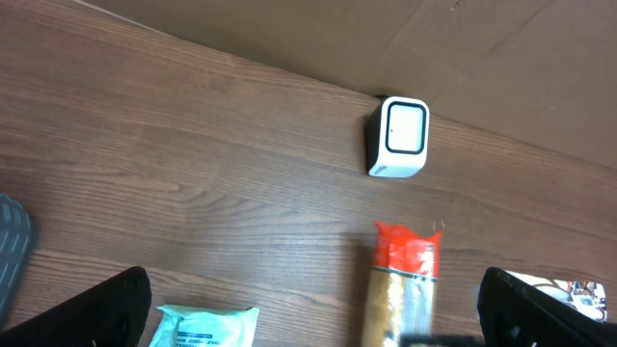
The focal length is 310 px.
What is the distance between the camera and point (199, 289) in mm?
441

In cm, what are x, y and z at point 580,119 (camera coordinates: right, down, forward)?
(51.4, -10.6, 58.9)

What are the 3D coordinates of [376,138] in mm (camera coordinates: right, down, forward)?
(111, -62, 532)

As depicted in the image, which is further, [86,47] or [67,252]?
[86,47]

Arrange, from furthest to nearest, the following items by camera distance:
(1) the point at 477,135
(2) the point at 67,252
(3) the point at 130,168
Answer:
(1) the point at 477,135 > (3) the point at 130,168 > (2) the point at 67,252

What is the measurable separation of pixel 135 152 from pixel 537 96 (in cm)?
68.3

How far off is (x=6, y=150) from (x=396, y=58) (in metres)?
0.596

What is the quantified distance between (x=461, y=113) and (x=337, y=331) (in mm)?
475

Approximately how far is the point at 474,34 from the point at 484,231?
357 mm

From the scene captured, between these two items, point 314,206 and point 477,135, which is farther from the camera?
point 477,135

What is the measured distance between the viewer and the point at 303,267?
487mm

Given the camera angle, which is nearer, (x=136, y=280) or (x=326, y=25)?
(x=136, y=280)

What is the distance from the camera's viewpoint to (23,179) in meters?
0.425

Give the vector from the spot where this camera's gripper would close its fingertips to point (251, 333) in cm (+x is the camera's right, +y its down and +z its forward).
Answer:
(-8.2, 18.6, 33.7)

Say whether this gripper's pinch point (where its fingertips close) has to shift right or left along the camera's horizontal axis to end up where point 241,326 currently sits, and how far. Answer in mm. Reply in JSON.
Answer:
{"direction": "left", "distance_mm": 93}

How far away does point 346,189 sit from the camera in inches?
21.48

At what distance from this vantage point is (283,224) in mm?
499

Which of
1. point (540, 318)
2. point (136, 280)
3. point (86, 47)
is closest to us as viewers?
point (540, 318)

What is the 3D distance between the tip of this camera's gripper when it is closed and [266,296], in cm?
39.9

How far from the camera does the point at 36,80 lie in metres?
0.467

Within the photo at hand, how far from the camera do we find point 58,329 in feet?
0.206

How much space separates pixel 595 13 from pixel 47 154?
761mm

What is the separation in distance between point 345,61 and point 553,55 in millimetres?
316

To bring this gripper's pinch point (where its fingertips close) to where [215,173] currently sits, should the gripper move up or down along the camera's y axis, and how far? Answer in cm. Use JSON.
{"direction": "up", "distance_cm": 3.5}

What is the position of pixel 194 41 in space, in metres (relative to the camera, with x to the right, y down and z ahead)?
(-0.207, -0.236, 0.552)

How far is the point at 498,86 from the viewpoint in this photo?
1.787ft

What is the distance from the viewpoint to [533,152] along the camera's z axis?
691 millimetres
